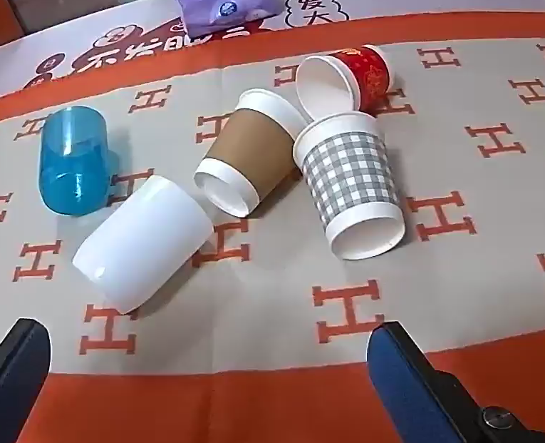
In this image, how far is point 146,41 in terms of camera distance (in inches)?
24.39

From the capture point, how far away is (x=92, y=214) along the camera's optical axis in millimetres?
383

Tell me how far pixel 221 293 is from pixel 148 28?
1.744ft

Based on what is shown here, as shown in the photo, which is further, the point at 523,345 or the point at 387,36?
the point at 387,36

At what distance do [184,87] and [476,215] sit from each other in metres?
0.36

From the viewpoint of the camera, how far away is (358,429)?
0.23m

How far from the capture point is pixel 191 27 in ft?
1.86

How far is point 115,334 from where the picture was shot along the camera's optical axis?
0.974 feet

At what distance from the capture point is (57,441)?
0.804ft

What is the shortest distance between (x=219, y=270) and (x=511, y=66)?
40.7 cm

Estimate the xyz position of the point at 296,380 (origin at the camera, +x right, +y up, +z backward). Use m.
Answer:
(0.017, -0.099, -0.260)

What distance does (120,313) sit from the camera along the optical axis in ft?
0.96

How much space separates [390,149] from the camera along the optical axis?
37.8cm

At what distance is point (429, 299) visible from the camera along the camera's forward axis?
0.924 ft

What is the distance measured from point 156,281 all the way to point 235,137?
0.402 ft

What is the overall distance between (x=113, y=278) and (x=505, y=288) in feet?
0.89

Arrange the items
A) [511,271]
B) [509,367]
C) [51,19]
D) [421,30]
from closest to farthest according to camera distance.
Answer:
[509,367] → [511,271] → [421,30] → [51,19]

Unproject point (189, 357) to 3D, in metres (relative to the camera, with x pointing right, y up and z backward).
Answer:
(-0.054, -0.092, -0.280)

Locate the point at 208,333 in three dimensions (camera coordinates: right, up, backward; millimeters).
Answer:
(-43, -77, -290)

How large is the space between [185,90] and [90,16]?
1.521 feet

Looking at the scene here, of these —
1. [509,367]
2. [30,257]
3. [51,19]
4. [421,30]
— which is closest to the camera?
[509,367]

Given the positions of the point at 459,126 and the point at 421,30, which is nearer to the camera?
the point at 459,126

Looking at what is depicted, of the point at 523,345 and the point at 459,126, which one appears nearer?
the point at 523,345
